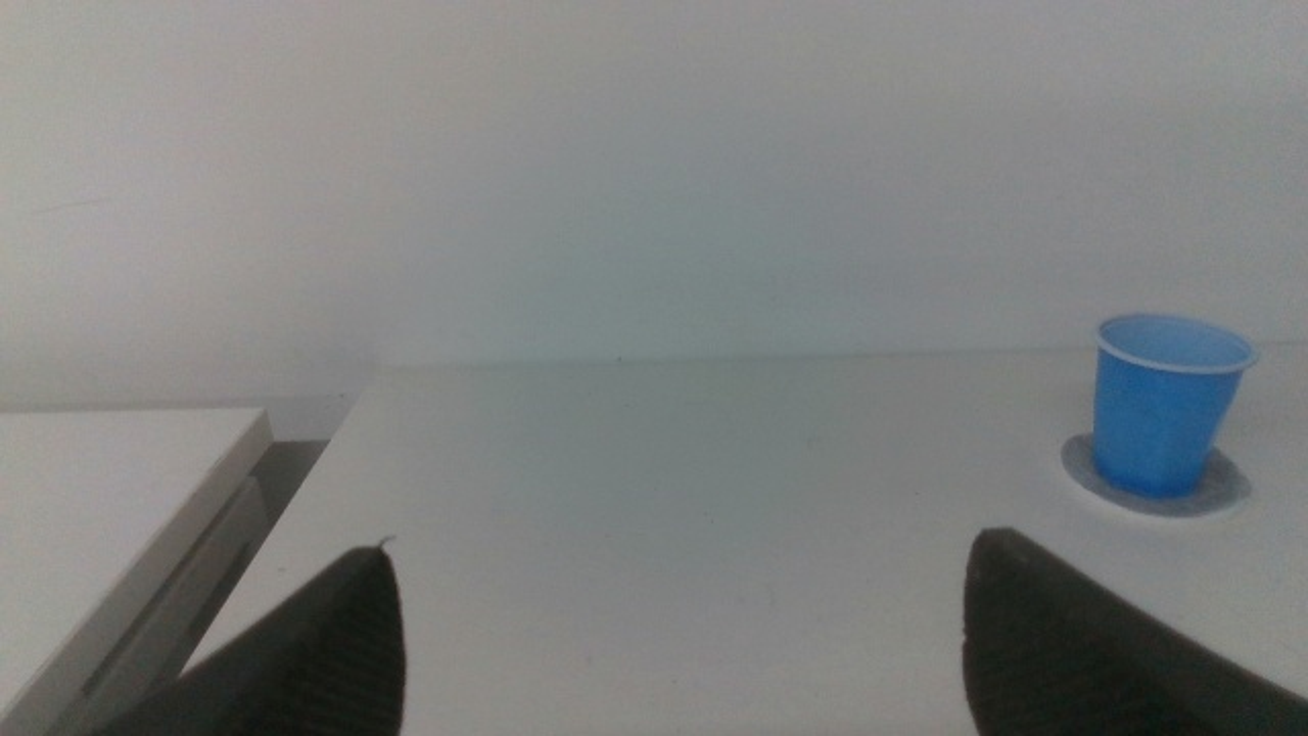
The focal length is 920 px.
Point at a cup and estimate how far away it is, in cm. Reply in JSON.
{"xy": [1168, 401], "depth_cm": 44.2}
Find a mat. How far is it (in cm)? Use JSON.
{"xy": [1223, 487], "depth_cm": 47.2}
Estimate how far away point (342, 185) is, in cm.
59.7
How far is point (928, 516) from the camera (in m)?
0.47
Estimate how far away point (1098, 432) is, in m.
0.49
